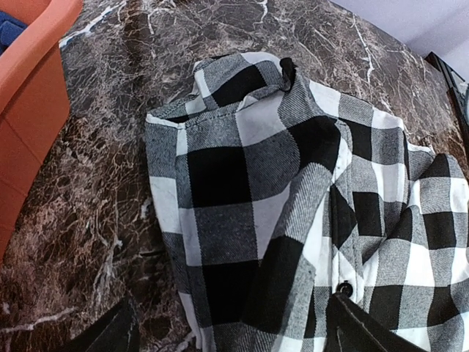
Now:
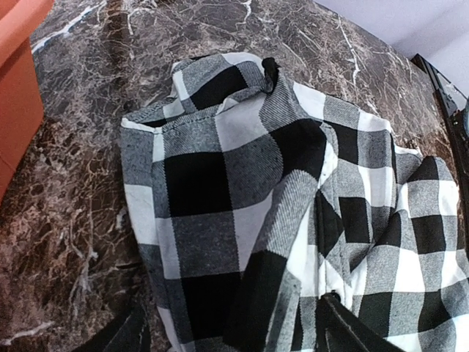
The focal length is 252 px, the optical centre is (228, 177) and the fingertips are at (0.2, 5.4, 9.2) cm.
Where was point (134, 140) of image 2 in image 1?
[158, 135]
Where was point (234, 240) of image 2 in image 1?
[253, 230]
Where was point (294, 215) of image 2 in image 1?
[310, 204]
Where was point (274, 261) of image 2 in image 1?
[291, 245]
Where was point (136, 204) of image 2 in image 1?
[161, 195]
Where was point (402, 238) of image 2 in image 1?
[413, 233]
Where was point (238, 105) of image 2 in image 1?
[257, 102]
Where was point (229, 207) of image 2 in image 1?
[249, 199]
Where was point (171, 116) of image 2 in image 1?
[193, 112]
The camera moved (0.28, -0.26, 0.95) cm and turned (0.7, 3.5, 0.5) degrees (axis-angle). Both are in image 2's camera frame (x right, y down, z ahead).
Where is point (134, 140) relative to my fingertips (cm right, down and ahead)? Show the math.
Same point in image 1: (158, 135)
Lens distortion: small
Without the rotation = (158, 135) rotated by (-0.7, -3.5, -0.5) degrees = (141, 138)
Shift in x = 141 - 134 = 7 px, too small to triangulate
Depth by eye ≈ 15.7 cm
Right of the camera ≈ -6.2 cm
Down from the camera ≈ -2.4 cm
From the fingertips = (right, down, depth) - fingertips = (-6.2, -2.4, 15.7) - (0.2, 5.4, 9.2) = (-6.4, -7.8, 6.5) cm
Would the fingertips close on that exact spot? no
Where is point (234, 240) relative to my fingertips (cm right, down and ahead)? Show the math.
Same point in image 1: (253, 230)
Lens distortion: small
Without the rotation = (253, 230) rotated by (-0.7, -3.5, -0.5) degrees = (238, 233)
Shift in y = 233 - 240 = -7 px, too small to triangulate
Depth by eye ≈ 15.1 cm
Right of the camera = (x - centre x) * depth / focal length = (234 - 228) * 15.1 / 252 = 0.4 cm
Down from the camera = (y - centre y) * depth / focal length = (240 - 177) * 15.1 / 252 = 3.8 cm
From the fingertips = (right, down, depth) - fingertips = (0.4, 3.8, 15.1) - (0.2, 5.4, 9.2) = (0.2, -1.6, 5.9) cm
Would the fingertips close on that exact spot? no
